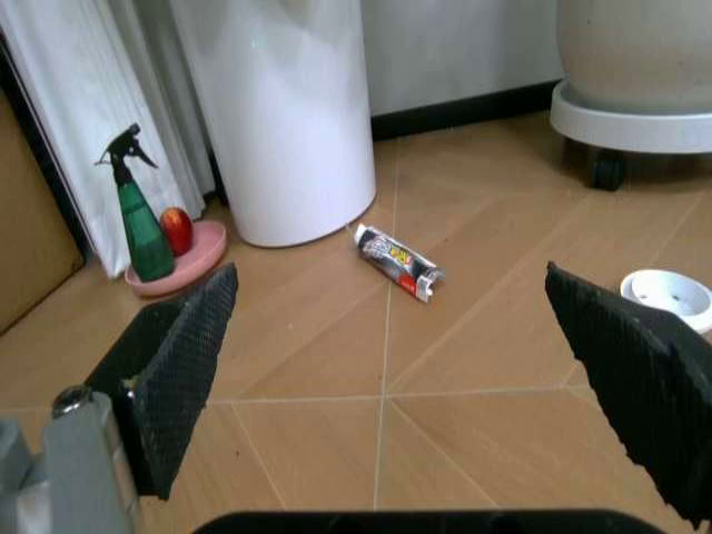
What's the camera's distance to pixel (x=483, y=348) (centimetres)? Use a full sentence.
The distance between the lens and pixel (x=483, y=348) is 45.9 centimeters.
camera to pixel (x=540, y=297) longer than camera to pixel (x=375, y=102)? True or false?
False
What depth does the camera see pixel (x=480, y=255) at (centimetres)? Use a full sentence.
Pixel (x=480, y=255) is at a depth of 60.4 centimeters.
